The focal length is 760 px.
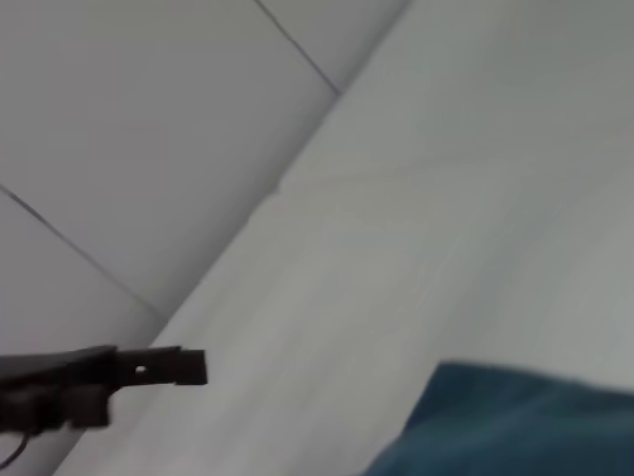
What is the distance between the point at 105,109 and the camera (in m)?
0.931

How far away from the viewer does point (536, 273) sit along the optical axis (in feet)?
1.563

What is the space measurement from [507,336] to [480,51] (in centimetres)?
43.5

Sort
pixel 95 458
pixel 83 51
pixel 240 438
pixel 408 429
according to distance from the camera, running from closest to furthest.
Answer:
pixel 408 429
pixel 240 438
pixel 95 458
pixel 83 51

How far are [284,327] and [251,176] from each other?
38.1 cm

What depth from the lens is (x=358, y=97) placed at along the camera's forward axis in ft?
3.264

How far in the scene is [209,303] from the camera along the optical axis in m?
0.868

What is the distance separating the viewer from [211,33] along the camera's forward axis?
3.239 ft

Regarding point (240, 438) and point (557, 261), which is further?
point (240, 438)

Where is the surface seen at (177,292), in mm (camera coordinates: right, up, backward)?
(-178, -70, -983)

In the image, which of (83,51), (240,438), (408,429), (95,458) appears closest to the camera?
(408,429)

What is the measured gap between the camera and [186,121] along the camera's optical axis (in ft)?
3.210

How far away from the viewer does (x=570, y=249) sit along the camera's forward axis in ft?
1.538

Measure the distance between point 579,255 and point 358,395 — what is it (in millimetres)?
175

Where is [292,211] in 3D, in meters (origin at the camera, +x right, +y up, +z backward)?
(-0.028, 0.031, -0.883)

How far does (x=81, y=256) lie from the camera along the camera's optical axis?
928mm

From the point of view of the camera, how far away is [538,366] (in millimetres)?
417

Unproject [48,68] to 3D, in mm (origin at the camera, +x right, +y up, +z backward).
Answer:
(-306, 193, -898)

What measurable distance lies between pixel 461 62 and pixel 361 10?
1.041 feet

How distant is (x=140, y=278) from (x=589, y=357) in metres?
0.672

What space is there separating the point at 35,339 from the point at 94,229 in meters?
0.145

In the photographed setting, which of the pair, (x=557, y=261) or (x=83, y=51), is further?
(x=83, y=51)

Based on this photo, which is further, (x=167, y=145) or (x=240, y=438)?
(x=167, y=145)
